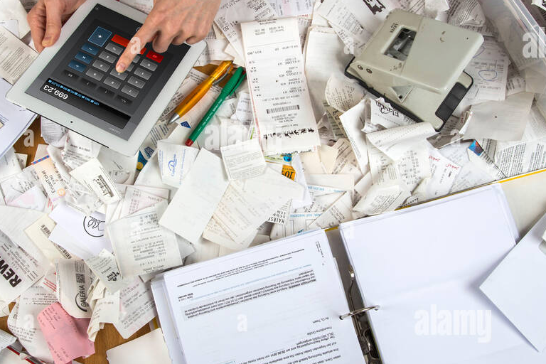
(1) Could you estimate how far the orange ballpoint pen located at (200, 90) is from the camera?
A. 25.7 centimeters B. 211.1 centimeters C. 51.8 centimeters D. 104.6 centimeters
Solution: D
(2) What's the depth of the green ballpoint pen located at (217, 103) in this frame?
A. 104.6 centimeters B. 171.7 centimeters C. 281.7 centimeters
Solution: A
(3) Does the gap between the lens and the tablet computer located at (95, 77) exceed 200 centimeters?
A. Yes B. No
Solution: B
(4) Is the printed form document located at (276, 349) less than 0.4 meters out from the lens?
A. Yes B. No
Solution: B
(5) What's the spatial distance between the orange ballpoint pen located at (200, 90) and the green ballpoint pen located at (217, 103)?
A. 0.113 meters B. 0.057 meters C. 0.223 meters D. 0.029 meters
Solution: D
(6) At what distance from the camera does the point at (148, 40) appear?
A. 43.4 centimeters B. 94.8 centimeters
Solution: B
